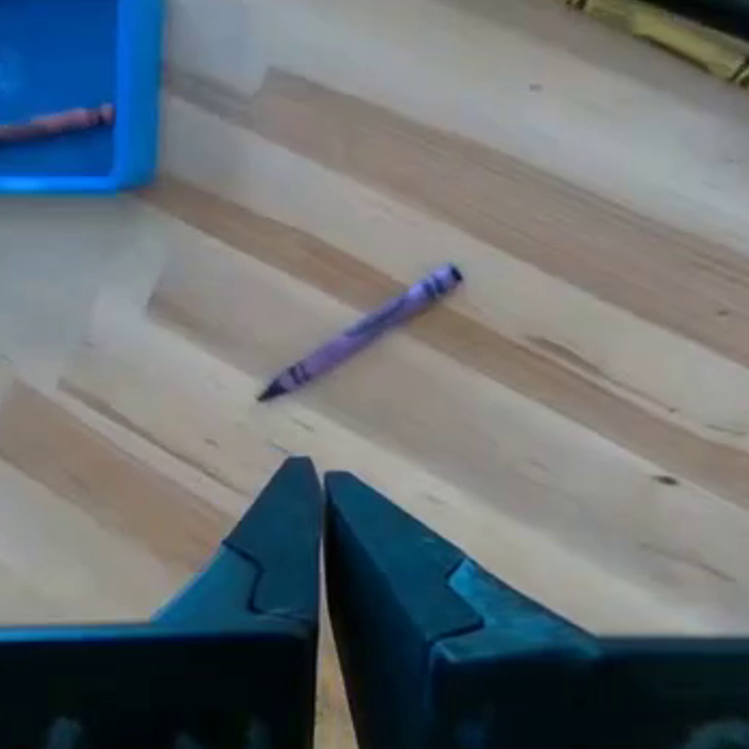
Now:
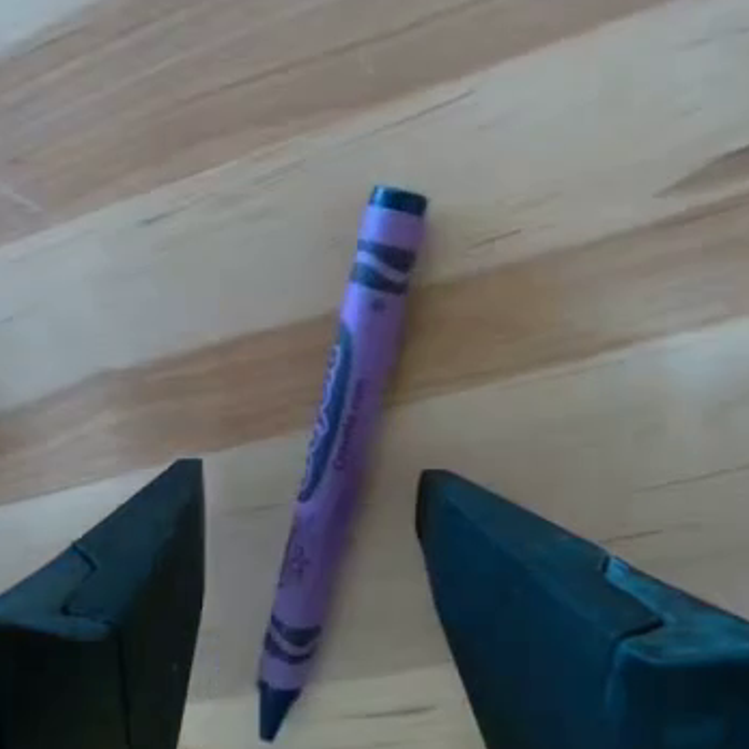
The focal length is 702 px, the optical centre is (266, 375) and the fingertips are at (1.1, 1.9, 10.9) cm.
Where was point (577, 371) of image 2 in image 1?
[461, 367]
